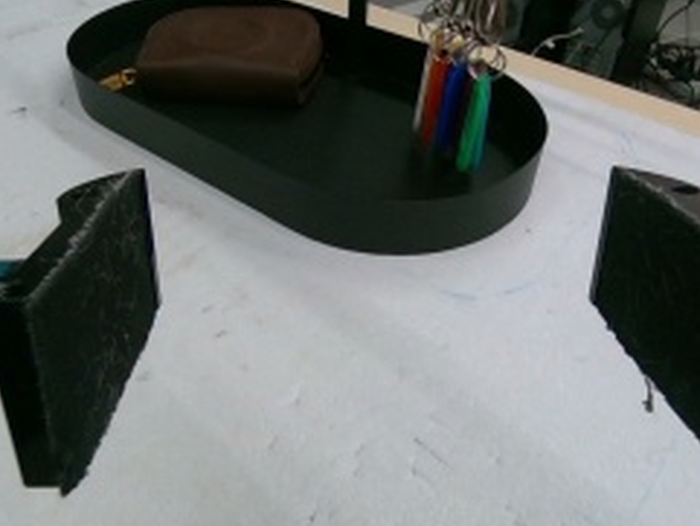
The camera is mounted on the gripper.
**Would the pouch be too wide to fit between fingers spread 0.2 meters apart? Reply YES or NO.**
NO

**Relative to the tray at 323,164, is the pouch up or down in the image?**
Up

